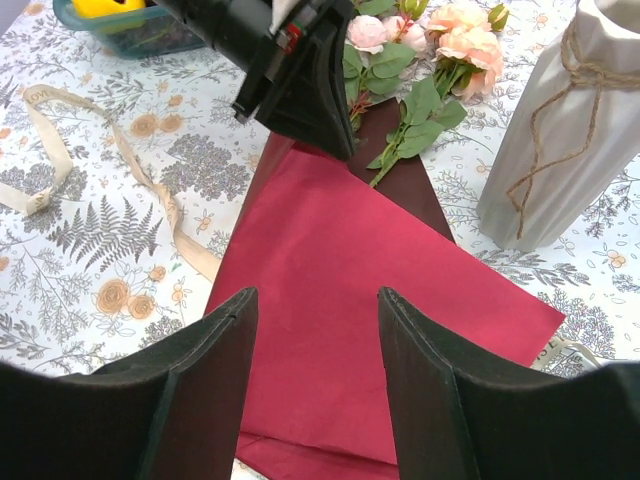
**Question:** Suppose the loose cream ribbon seen at (140, 170) and the white vase seen at (560, 130) were aligned directly in front of the lens, one behind the other. Which would be hidden, the loose cream ribbon seen at (140, 170) or the white vase seen at (560, 130)?
**Answer:** The loose cream ribbon.

**Question:** Suppose a half-photo thumbnail must exclude the loose cream ribbon seen at (140, 170). Which half, left or right, should it show?
**Answer:** Right.

**Question:** Taking error as where the robot ended minus where it should be, in image x increasing rightward: if it should be at the loose cream ribbon seen at (140, 170) but ended at the white vase seen at (560, 130), is the error negative or positive?
**Answer:** Positive.

**Question:** Pulling a blind down over this picture from the top, which disappears first: the flowers seen at (465, 20) or the loose cream ribbon seen at (140, 170)?
**Answer:** The flowers.

